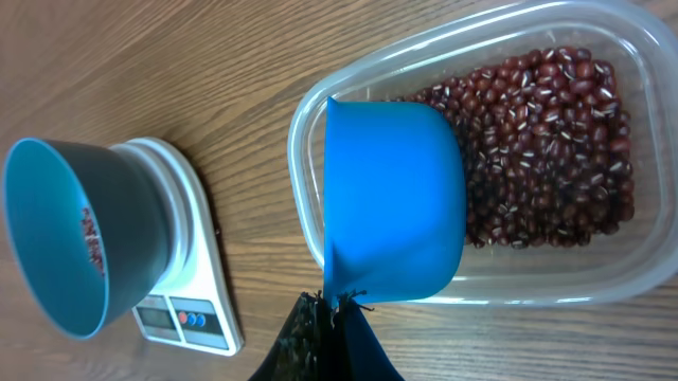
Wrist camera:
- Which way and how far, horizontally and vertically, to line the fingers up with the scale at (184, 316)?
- 15.4 centimetres to the left / 19.1 centimetres down
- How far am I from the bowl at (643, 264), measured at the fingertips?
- 11.8 centimetres
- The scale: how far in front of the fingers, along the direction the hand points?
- 18.8 centimetres
